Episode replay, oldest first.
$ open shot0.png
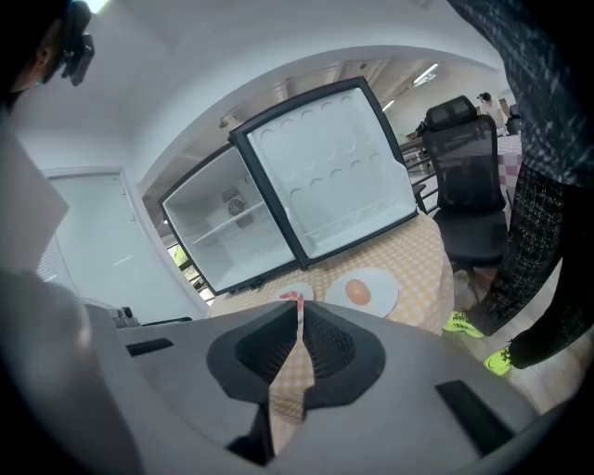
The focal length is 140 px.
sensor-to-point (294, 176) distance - 35.5 cm
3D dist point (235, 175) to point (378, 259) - 64.0 cm
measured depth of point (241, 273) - 54.9 cm
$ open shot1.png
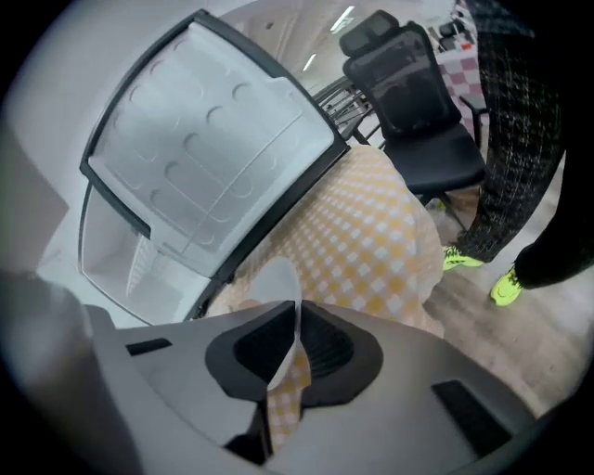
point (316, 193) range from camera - 27.3 cm
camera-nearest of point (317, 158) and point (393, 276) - Point (393, 276)
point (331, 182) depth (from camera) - 25.4 cm
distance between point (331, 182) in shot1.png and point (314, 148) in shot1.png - 7.6 cm
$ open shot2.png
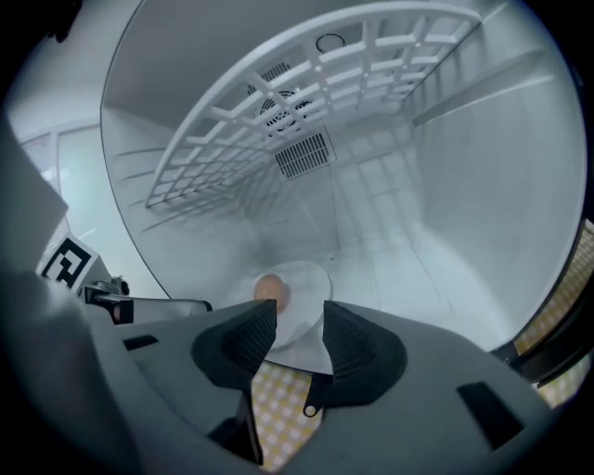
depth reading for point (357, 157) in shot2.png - 19.1 cm
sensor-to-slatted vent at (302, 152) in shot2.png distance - 21.6 cm
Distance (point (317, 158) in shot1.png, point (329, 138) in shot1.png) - 3.5 cm
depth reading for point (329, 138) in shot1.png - 18.6 cm
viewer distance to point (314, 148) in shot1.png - 19.9 cm
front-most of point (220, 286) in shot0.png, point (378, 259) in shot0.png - Point (378, 259) in shot0.png
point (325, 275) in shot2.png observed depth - 18.5 cm
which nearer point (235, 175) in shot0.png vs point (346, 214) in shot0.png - Point (346, 214) in shot0.png
